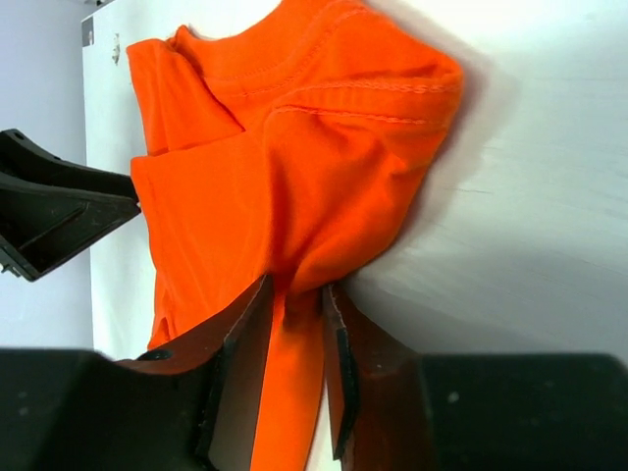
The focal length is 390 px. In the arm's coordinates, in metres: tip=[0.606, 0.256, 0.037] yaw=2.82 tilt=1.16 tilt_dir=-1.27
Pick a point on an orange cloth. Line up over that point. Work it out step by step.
Orange cloth: at (295, 130)
Where the gripper would land: (298, 284)
Gap right in the image ≈ 0.013 m
Gap up in the image ≈ 0.055 m
Image right, in the arm's axes = (cos(yaw), sin(yaw)) = (cos(2.82), sin(2.82)) = (-0.949, 0.316)
Image up, in the arm's axes = (-sin(yaw), cos(yaw)) = (-0.316, -0.949)
Move = gap right * image right + gap up * image up = 0.013 * (-0.949, 0.316) + 0.055 * (-0.316, -0.949) = (-0.030, -0.048) m
New position = tip + move = (0.606, 0.256) + (-0.030, -0.048) = (0.576, 0.208) m
Distance to move = sqrt((-0.030)^2 + (-0.048)^2) = 0.057 m
Lined up before moving (within 0.02 m)? 0.057 >= 0.02, so no
